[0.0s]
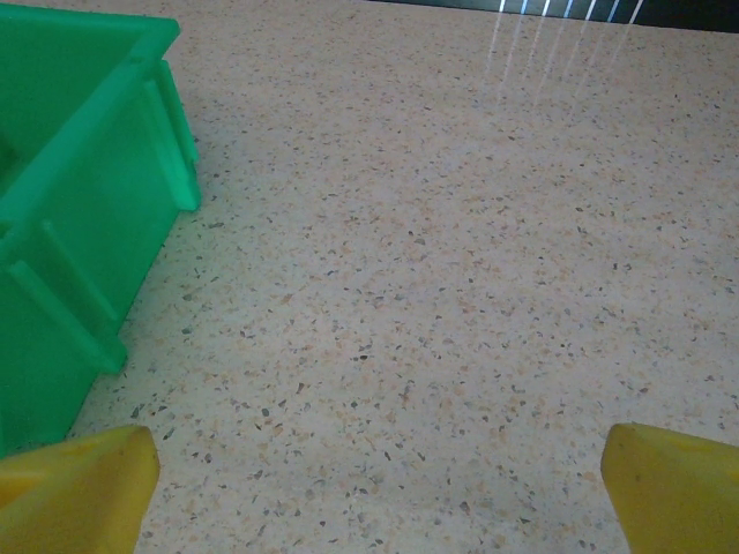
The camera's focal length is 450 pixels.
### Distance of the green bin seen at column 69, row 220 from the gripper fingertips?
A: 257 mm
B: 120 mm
B: 120 mm

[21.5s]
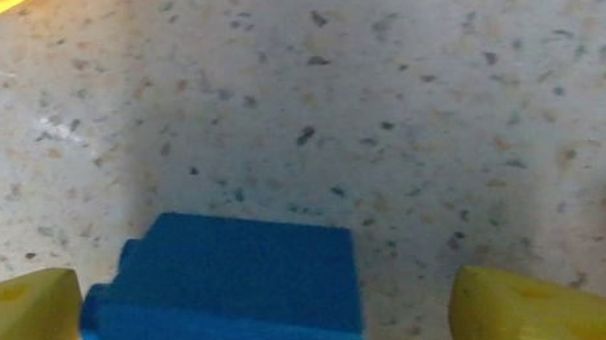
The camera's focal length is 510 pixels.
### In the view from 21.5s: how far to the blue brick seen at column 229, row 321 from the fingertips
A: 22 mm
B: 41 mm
A: 22 mm

